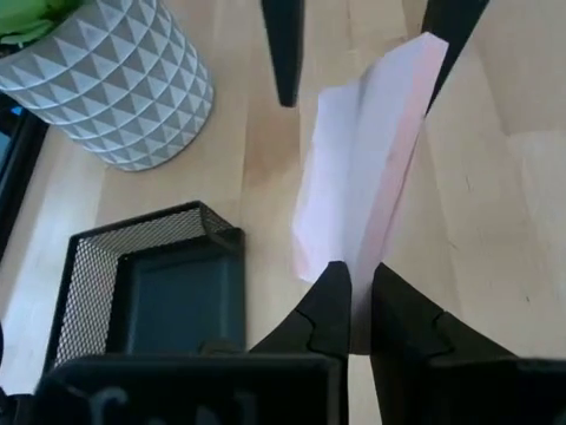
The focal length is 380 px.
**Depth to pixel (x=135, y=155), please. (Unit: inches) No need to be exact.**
Maybe 13 in.

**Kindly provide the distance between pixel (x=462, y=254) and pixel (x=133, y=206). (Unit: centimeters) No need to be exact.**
Roughly 26 cm.

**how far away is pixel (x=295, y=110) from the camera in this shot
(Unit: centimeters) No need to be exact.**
That's 31 cm.

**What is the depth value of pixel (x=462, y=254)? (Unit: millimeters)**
Around 213 mm.

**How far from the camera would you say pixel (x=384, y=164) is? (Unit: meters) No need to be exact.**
The depth is 0.10 m.

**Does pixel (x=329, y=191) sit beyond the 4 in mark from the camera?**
Yes.

